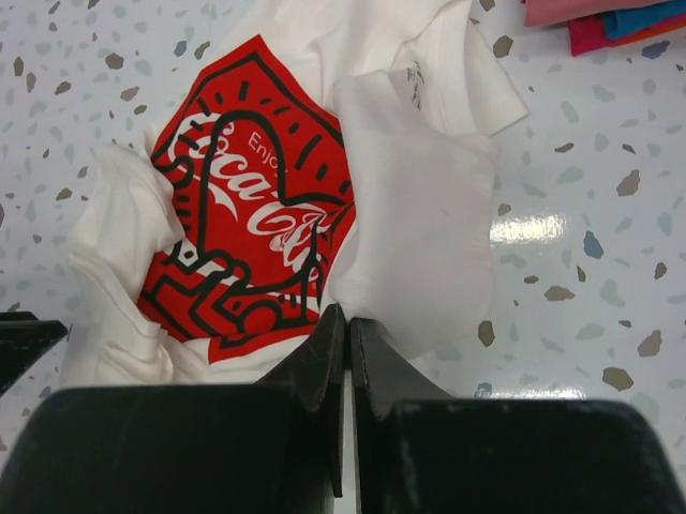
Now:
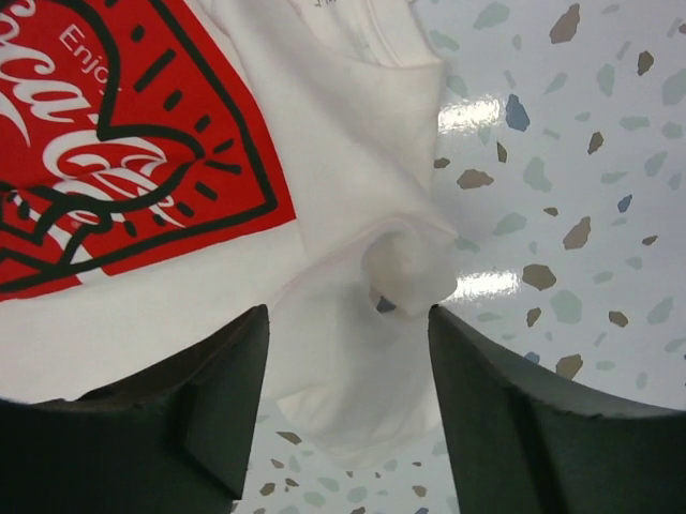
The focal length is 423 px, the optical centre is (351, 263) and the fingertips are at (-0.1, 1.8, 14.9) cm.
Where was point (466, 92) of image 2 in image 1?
[551, 227]
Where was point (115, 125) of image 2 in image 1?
[288, 197]
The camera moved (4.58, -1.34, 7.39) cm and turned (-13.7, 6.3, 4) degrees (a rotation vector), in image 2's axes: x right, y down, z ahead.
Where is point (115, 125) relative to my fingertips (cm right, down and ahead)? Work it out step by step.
Match in image 1: (288, 197)
Lens distortion: small
Corrected for the turn = (288, 197) rotated by (13.7, -6.3, -4) degrees = (224, 91)
Shift in x = 224 − 115 = 109 px
Pixels from centre = 224 − 351 = -127 px
Depth = (focal length × move right − pixels from centre × move ahead) / shift = (423 × 4.58 − (-127) × 7.39) / 109 = (1937.34 − (-938.53)) / 109 = 2875.87 / 109 = 26.4 cm
Right of the camera ≈ -15.0 cm
Down from the camera ≈ -8.7 cm
Offset = (right, down, depth) − fingertips = (-15.0, -8.7, 26.4) − (-0.1, 1.8, 14.9) = (-14.9, -10.5, 11.5) cm
Between the fingers? no
